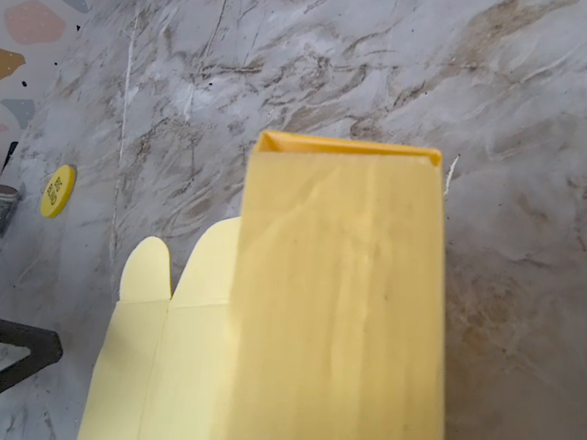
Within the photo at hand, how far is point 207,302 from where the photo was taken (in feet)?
0.89

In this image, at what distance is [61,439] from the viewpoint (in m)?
0.35

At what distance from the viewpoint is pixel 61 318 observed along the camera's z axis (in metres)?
0.41

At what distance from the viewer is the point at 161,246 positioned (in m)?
0.33

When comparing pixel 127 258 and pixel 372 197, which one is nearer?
pixel 372 197

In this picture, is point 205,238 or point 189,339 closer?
point 189,339

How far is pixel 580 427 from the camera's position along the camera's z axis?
12.2 cm

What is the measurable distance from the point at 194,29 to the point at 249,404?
0.39 metres

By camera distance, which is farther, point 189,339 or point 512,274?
point 189,339

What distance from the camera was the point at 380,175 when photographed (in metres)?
0.09

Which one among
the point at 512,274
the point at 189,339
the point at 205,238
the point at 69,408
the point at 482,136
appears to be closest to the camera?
the point at 512,274

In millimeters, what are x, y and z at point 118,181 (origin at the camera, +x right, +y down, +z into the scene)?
(-136, -29, 419)

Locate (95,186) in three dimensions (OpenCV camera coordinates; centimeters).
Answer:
(-16.3, -2.7, 44.7)

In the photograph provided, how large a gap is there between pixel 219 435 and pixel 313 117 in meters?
0.21

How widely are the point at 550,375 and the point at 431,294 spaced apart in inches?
3.61

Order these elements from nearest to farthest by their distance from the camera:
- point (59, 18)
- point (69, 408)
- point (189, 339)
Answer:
1. point (189, 339)
2. point (69, 408)
3. point (59, 18)

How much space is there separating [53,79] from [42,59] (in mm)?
26

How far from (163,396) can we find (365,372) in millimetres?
227

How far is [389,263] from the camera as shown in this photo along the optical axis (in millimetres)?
78

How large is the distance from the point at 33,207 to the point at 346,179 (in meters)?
0.53

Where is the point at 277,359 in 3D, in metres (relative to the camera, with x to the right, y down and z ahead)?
(-0.002, 0.022, 0.077)

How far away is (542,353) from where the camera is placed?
136 mm

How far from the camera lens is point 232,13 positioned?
378mm
